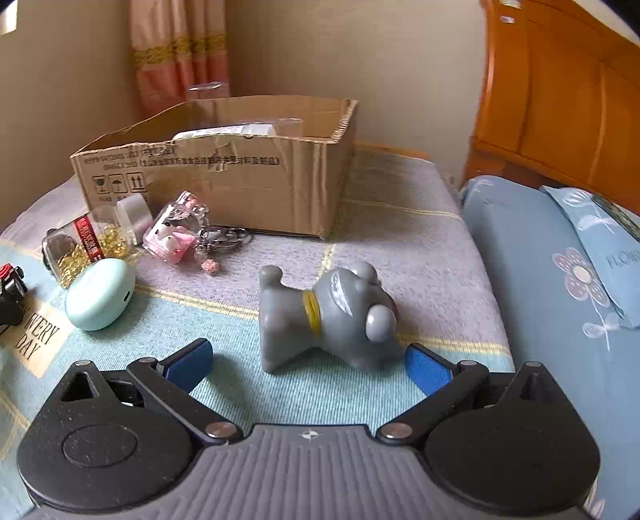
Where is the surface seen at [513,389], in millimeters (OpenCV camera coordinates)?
(59, 33, 66)

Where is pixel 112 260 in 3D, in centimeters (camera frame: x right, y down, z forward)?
(-13.7, -1.0, 17.6)

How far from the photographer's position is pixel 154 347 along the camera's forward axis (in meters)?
0.15

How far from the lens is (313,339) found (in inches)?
5.27

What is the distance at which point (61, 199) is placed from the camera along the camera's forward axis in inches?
11.43

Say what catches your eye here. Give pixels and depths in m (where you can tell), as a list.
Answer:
- grey dog figurine (324, 316): 0.131 m
- blue pillow (603, 247)

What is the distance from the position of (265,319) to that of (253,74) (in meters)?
0.97

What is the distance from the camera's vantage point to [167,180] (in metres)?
0.21

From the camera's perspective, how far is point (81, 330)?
15.5 centimetres

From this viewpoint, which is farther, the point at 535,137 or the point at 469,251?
the point at 535,137

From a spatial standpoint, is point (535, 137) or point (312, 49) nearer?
point (535, 137)

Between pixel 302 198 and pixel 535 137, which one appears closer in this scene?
pixel 302 198

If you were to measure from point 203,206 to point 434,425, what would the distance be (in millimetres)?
194

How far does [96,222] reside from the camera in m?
0.25

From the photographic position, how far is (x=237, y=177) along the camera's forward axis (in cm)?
19.9

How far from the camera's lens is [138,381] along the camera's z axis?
7.2 centimetres

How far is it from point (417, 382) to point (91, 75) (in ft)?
2.74
